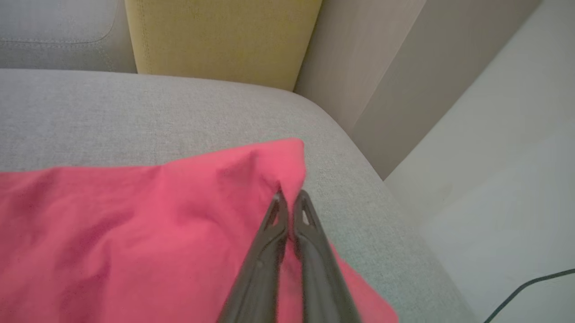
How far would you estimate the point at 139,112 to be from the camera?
210mm

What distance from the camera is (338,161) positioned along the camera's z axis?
0.858 ft

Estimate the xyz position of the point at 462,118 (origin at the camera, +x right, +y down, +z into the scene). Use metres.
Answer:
(0.367, -0.129, 0.454)

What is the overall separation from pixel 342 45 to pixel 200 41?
0.773ft

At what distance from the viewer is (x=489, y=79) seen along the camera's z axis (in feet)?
1.329

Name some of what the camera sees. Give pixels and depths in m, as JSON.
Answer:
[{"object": "garment", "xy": [134, 233], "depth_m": 0.118}]

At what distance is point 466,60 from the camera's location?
0.369m

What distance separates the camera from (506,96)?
38.6 centimetres

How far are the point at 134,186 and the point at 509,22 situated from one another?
0.567 metres

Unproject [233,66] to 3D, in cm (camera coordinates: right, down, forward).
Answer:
(-9.6, -20.2, 39.2)

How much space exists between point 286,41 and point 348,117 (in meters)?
0.179

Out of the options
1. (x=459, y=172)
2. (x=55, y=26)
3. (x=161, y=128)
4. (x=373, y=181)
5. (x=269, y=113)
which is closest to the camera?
(x=161, y=128)

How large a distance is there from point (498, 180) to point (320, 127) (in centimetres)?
38.0

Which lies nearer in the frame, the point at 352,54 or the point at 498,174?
the point at 352,54

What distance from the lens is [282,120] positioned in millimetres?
283

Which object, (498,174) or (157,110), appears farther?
(498,174)

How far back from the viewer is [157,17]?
12.19 inches

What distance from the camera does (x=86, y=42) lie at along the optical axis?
14.02 inches
